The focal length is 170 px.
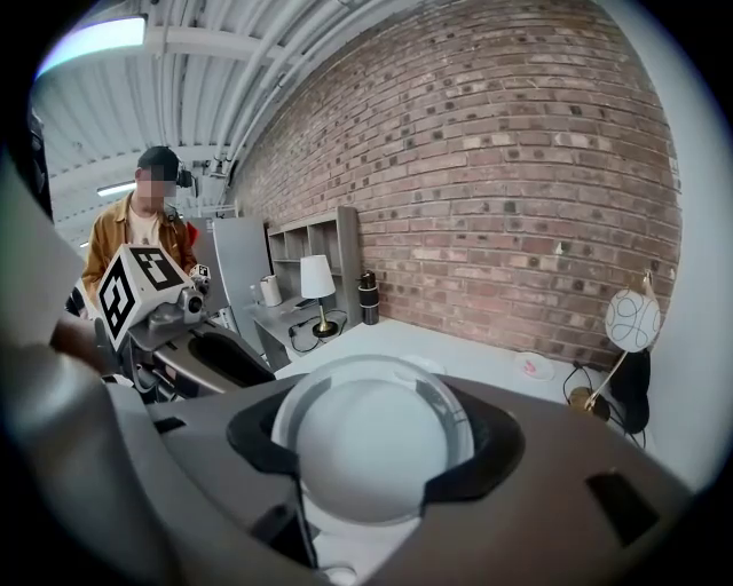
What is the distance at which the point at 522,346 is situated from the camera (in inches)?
20.55

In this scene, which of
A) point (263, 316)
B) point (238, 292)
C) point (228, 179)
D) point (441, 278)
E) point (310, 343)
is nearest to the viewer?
point (441, 278)

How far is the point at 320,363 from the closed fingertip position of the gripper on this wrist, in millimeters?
571

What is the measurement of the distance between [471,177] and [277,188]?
1567 millimetres

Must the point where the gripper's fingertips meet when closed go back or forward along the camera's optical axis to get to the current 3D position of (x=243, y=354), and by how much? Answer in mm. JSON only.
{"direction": "forward", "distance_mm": 55}

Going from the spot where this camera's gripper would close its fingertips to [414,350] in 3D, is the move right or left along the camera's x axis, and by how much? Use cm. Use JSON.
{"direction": "right", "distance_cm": 17.8}

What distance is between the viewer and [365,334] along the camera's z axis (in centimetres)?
78.0

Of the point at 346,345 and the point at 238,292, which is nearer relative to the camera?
the point at 346,345

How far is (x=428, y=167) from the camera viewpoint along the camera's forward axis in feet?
1.874

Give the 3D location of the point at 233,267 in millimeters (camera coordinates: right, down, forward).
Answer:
(-1318, -238, 1405)

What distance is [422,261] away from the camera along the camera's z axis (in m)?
0.714

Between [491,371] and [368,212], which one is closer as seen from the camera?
[491,371]

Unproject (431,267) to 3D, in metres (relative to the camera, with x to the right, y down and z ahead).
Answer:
(0.254, -0.103, 0.695)

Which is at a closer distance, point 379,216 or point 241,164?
point 379,216

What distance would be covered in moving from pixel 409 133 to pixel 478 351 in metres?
0.927

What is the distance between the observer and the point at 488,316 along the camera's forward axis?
1.939 ft

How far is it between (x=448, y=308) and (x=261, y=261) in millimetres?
1772

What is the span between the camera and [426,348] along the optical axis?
649mm

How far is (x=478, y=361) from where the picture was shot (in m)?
0.540

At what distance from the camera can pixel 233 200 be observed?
2595 millimetres

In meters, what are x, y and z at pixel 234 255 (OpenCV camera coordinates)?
(-1.305, -0.347, 1.398)

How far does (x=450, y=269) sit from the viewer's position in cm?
64.4

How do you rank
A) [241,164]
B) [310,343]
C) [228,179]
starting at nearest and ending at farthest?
[310,343], [241,164], [228,179]

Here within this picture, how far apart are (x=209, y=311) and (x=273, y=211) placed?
114.5cm

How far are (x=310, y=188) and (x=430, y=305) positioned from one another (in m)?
1.057

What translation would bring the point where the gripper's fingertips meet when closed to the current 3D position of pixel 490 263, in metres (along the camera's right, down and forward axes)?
(0.436, -0.153, 0.434)

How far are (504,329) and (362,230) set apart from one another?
78.5cm
